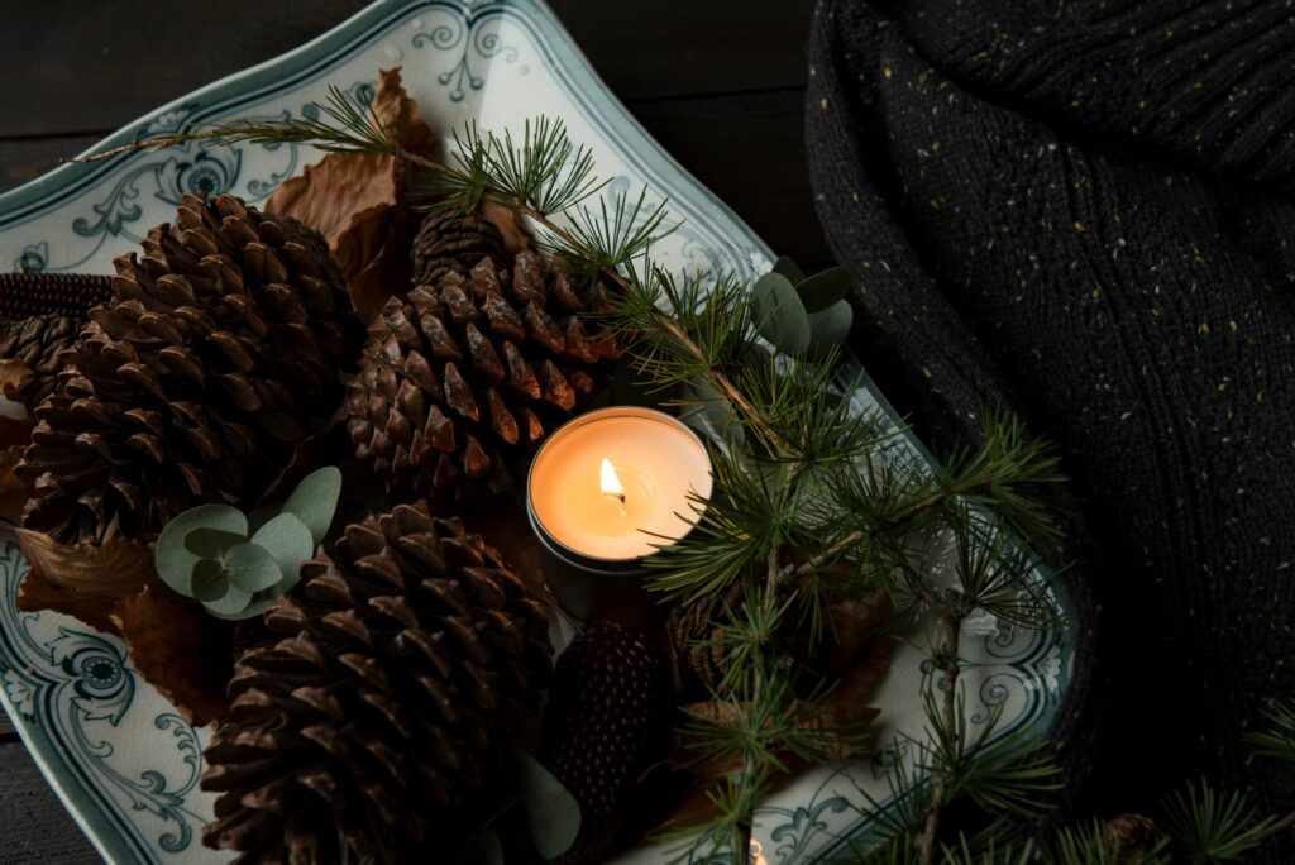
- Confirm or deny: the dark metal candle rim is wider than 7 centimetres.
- no
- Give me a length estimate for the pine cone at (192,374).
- The maximum extent of the pine cone at (192,374) is roughly 8.3 centimetres.
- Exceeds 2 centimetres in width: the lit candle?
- yes
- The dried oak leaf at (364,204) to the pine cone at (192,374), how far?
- The pine cone at (192,374) lies at a distance from the dried oak leaf at (364,204) of about 8.1 centimetres.
